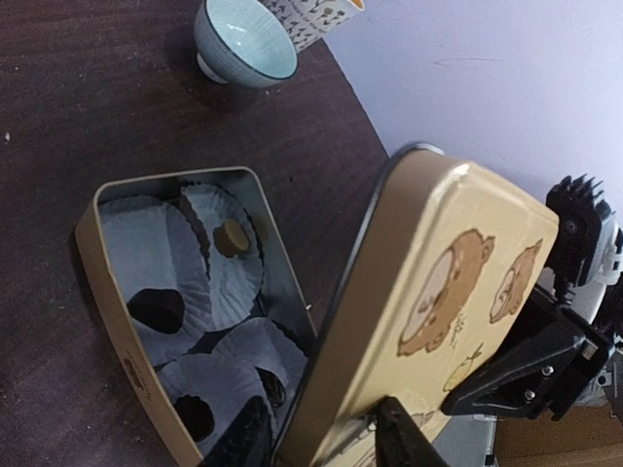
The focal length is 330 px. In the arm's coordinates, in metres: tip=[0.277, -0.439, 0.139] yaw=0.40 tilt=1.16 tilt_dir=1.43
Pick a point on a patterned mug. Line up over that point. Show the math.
Patterned mug: at (308, 19)
Spot straight below the gripper: (162, 394)
Error right in the picture ≈ 0.032 m
Error up in the picture ≈ 0.385 m
Picture right, in the arm's axes = (cos(yaw), sin(yaw)) = (cos(0.40), sin(0.40)) = (0.921, 0.389)
Picture up, in the arm's axes = (-sin(yaw), cos(yaw)) = (-0.389, 0.921)
Move = error right × picture right + error up × picture up = 0.032 × (0.921, 0.389) + 0.385 × (-0.389, 0.921) = (-0.120, 0.367) m
Goal = tip + move = (0.277, -0.439) + (-0.120, 0.367) = (0.157, -0.072) m
Length of the move = √((-0.120)² + 0.367²) = 0.386 m
Lined up before the move (within 0.02 m)? 0.386 ≥ 0.02, so no
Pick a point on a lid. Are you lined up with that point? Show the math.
Lid: at (453, 245)
Spot straight below the gripper: (162, 394)
Error right in the picture ≈ -0.018 m (measured in the arm's xy plane; from this camera angle, the point appears right of the landing spot)
Error up in the picture ≈ 0.035 m
Picture right, in the arm's axes = (cos(yaw), sin(yaw)) = (cos(0.40), sin(0.40)) = (0.921, 0.389)
Picture up, in the arm's axes = (-sin(yaw), cos(yaw)) = (-0.389, 0.921)
Move = error right × picture right + error up × picture up = -0.018 × (0.921, 0.389) + 0.035 × (-0.389, 0.921) = (-0.030, 0.025) m
Goal = tip + move = (0.277, -0.439) + (-0.030, 0.025) = (0.247, -0.414) m
Length of the move = √((-0.030)² + 0.025²) = 0.039 m
Lined up (within 0.02 m)? 0.039 ≥ 0.02, so no
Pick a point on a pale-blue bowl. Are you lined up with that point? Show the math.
Pale-blue bowl: at (245, 48)
Spot straight below the gripper: (162, 394)
Error right in the picture ≈ -0.009 m (measured in the arm's xy plane; from this camera angle, the point appears right of the landing spot)
Error up in the picture ≈ 0.313 m
Picture right, in the arm's axes = (cos(yaw), sin(yaw)) = (cos(0.40), sin(0.40)) = (0.921, 0.389)
Picture up, in the arm's axes = (-sin(yaw), cos(yaw)) = (-0.389, 0.921)
Move = error right × picture right + error up × picture up = -0.009 × (0.921, 0.389) + 0.313 × (-0.389, 0.921) = (-0.130, 0.285) m
Goal = tip + move = (0.277, -0.439) + (-0.130, 0.285) = (0.147, -0.154) m
Length of the move = √((-0.130)² + 0.285²) = 0.313 m
Lined up (within 0.02 m)? 0.313 ≥ 0.02, so no
